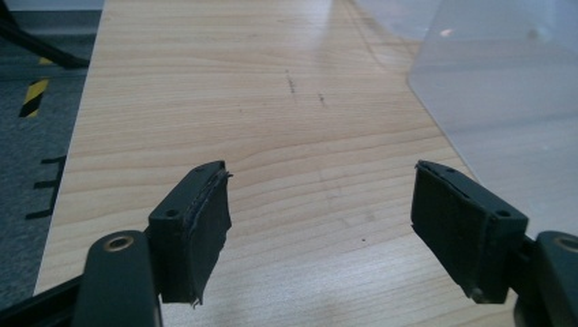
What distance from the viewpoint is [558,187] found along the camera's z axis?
198mm

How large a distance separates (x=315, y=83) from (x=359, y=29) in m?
0.106

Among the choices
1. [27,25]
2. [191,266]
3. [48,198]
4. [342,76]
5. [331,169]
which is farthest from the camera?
[27,25]

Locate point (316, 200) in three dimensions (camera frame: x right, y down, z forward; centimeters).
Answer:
(1.6, 2.2, 17.2)

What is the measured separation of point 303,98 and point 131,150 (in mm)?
123

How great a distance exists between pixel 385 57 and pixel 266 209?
7.54 inches

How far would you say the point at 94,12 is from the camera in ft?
3.689

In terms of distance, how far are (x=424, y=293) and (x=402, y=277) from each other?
12 mm

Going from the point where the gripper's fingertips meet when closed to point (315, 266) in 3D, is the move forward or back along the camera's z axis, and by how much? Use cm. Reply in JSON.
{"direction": "forward", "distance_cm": 3.5}

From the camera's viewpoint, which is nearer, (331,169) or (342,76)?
(331,169)

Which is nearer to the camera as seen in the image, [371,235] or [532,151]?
[371,235]

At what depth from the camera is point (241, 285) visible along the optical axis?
5.51 inches

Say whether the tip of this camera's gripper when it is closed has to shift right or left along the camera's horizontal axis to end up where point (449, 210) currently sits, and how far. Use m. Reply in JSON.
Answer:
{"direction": "right", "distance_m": 0.036}

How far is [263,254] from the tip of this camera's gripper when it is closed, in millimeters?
57

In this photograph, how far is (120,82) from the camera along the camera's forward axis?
216 mm

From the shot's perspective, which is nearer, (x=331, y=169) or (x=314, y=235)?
(x=314, y=235)

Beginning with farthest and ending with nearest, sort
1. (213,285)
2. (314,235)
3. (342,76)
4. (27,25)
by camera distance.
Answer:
(27,25), (342,76), (314,235), (213,285)

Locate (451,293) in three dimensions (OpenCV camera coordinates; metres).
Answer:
(0.082, 0.065, 0.147)

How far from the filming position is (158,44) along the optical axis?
0.249m

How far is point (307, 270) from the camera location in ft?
0.482

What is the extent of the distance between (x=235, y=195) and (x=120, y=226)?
6.0cm

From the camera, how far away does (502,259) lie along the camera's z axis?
70 millimetres

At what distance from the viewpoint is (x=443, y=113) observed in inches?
9.13

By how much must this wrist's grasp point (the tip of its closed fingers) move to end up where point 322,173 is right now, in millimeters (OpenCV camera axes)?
(11, -1, 71)

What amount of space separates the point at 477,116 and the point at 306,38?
160 mm

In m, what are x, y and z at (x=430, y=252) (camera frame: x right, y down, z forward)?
(0.076, 0.048, 0.159)

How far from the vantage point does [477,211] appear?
0.072 metres
